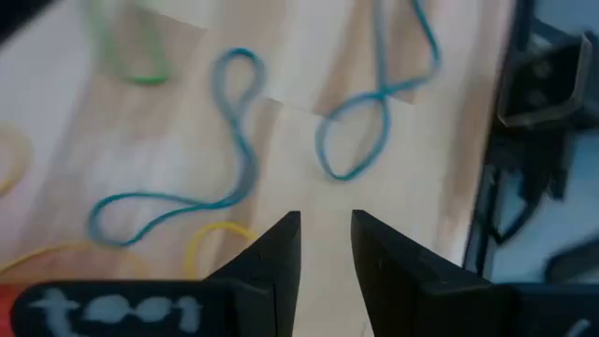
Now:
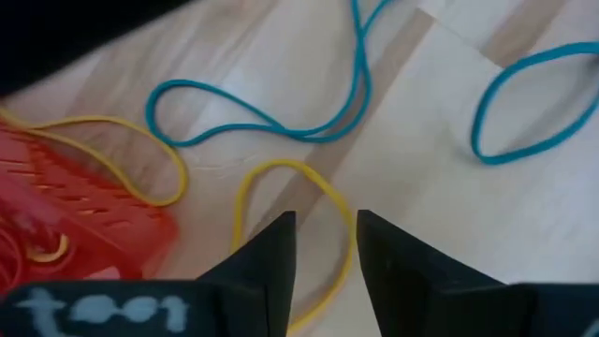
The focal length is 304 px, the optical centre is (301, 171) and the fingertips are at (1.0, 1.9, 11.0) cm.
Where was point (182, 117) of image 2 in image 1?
[122, 223]
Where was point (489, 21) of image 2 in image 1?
[312, 94]
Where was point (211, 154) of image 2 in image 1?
[156, 241]
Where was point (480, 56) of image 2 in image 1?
[314, 116]
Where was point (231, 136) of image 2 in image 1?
[166, 223]
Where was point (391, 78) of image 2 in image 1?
[263, 148]
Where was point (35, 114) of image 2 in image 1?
out of view
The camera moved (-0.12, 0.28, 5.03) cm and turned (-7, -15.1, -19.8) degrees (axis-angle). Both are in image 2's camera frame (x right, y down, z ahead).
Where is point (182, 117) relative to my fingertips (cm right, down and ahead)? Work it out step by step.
Match in image 1: (122, 223)
Lens distortion: small
With the camera's turn undone = (122, 223) rotated by (7, 15.1, 19.8) degrees = (216, 139)
Parallax in x = 216 − 182 = 34 px
Pixels from centre = 216 − 301 = -85 px
Depth = (focal length × move right − pixels from centre × move ahead) / parallax = (304 × (-0.12) − (-85) × 5.03) / 34 = (-36.48 − (-427.55)) / 34 = 391.07 / 34 = 11.5 cm
Right of the camera = (x − centre x) × depth / focal length = (182 − 301) × 11.5 / 304 = -4.5 cm
Down from the camera = (y − centre y) × depth / focal length = (117 − 171) × 11.5 / 304 = -2.0 cm
From the fingertips = (right, down, depth) − fingertips = (-4.5, -2.0, 11.5) − (1.0, 1.9, 11.0) = (-5.5, -3.9, 0.5) cm
Would the fingertips close on that exact spot? no
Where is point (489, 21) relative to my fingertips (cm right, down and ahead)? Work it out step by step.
Match in image 1: (312, 94)
Lens distortion: small
With the camera's turn undone = (312, 94) rotated by (7, 15.1, 19.8) degrees = (431, 72)
Parallax in x = 431 − 489 = -58 px
Pixels from centre = 431 − 301 = 130 px
Depth = (focal length × move right − pixels from centre × move ahead) / parallax = (304 × (-0.12) − 130 × 5.03) / (-58) = (-36.48 − 653.9) / (-58) = -690.38 / (-58) = 11.9 cm
Right of the camera = (x − centre x) × depth / focal length = (489 − 301) × 11.9 / 304 = 7.4 cm
Down from the camera = (y − centre y) × depth / focal length = (21 − 171) × 11.9 / 304 = -5.9 cm
From the fingertips = (right, down, depth) − fingertips = (7.4, -5.9, 11.9) − (1.0, 1.9, 11.0) = (6.4, -7.8, 0.9) cm
Would the fingertips close on that exact spot? no
